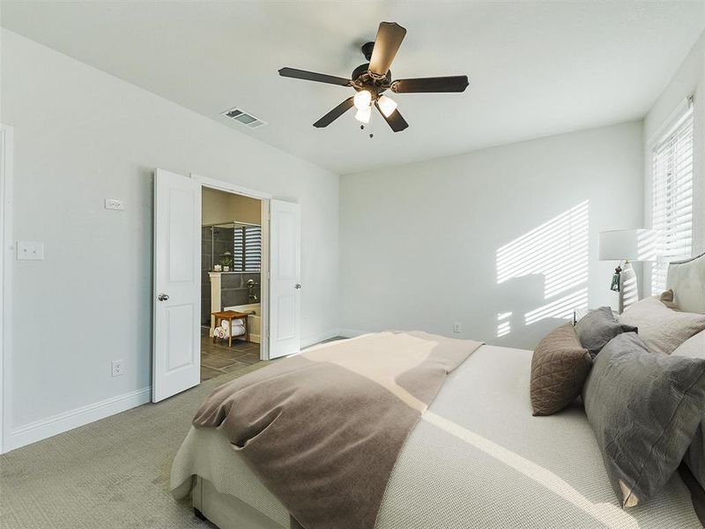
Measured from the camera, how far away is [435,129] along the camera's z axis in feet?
11.8

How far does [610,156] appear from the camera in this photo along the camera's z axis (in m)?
3.53

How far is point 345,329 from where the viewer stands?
5.45m

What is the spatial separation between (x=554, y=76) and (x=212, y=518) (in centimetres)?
372

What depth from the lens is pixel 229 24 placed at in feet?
6.84

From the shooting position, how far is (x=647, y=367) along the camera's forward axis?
3.10 ft

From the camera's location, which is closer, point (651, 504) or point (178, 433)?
point (651, 504)

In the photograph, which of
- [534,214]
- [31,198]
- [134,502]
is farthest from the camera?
[534,214]

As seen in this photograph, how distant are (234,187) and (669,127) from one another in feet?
13.6

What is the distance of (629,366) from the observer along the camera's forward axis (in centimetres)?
102

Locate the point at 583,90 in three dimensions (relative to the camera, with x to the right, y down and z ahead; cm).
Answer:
(204, -153, 282)

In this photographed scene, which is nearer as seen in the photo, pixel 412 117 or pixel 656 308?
pixel 656 308

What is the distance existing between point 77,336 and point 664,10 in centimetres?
456

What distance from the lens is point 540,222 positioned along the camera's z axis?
3.88 metres

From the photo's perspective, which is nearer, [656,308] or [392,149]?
[656,308]

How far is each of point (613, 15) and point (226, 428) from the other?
123 inches

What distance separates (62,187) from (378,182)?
3804 mm

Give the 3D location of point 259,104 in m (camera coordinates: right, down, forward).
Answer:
(-0.90, -1.55, 3.11)

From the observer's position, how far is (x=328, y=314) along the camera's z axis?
5.30 meters

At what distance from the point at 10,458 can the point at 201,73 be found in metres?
3.01

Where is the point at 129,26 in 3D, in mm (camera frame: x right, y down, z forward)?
(-1474, -1580, 2125)

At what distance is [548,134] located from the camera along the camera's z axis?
12.4ft

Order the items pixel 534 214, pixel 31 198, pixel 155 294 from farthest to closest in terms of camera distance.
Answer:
pixel 534 214 → pixel 155 294 → pixel 31 198
